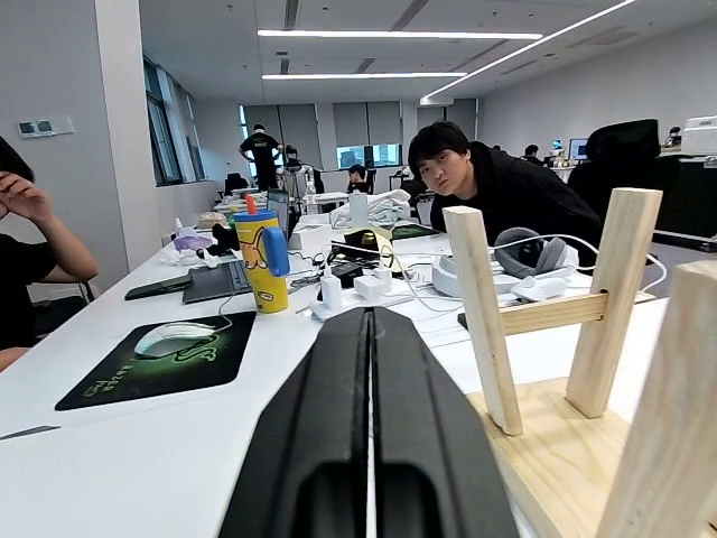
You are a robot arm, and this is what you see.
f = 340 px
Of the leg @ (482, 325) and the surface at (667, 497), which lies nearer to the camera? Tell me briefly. The surface at (667, 497).
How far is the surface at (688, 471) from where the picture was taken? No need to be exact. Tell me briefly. 6in from the camera.
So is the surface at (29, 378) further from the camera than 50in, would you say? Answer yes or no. No
